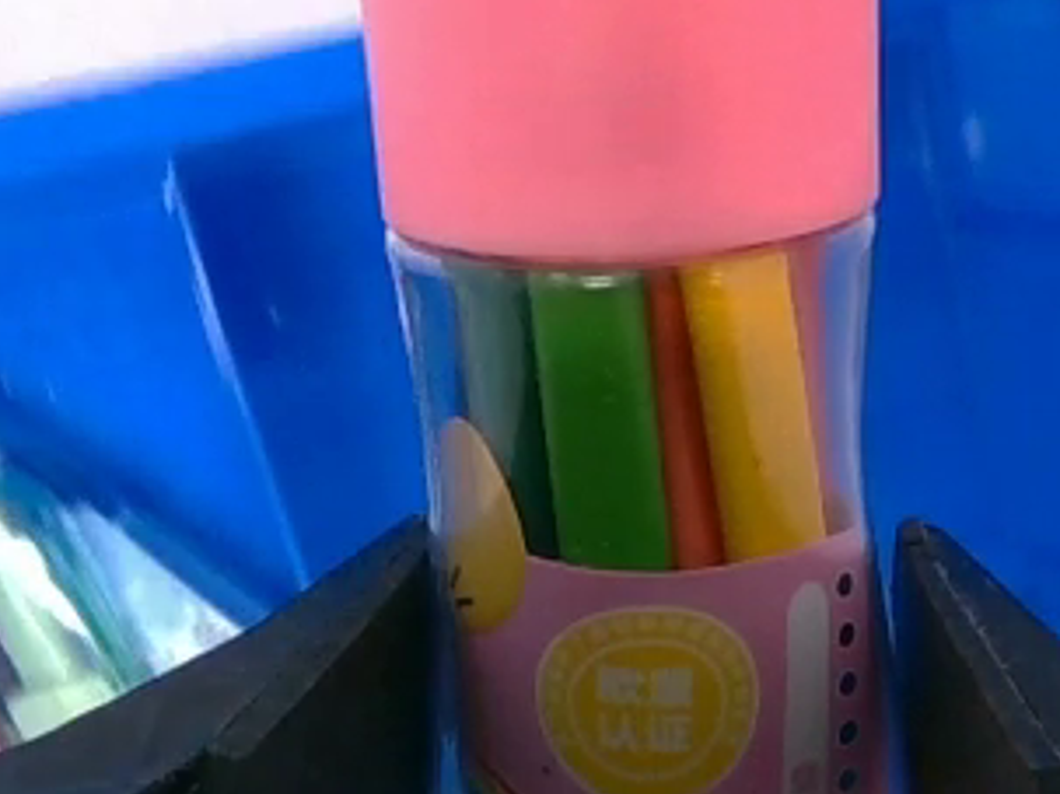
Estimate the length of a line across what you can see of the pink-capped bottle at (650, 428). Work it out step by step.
Physical size ≈ 3.6 cm
Edge pixels: (426, 447), (855, 412)
Size in pixels = √((855 − 426)² + (447 − 412)²) = 430 px
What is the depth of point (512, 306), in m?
0.106
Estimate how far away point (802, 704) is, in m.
0.116
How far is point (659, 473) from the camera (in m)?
0.107
